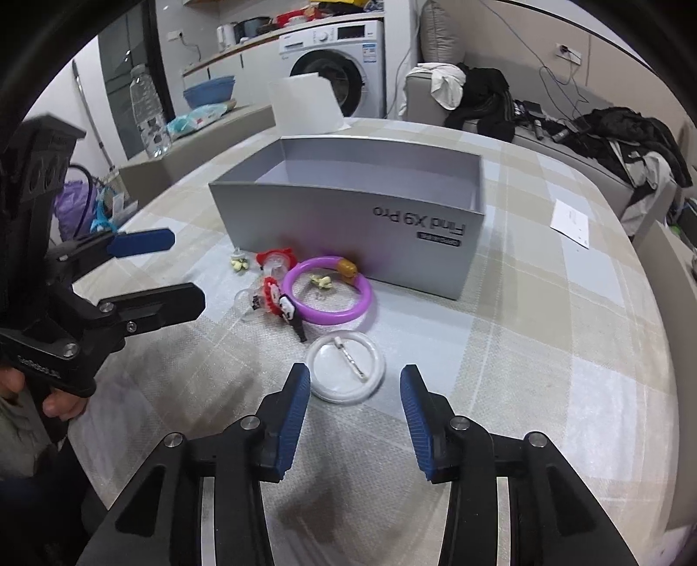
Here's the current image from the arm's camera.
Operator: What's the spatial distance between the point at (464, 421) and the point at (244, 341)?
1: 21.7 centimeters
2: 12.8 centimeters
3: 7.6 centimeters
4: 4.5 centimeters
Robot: 2
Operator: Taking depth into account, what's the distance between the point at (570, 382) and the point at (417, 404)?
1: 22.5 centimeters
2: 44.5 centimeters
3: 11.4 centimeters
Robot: 3
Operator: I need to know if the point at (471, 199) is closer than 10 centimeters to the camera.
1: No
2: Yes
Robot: 1
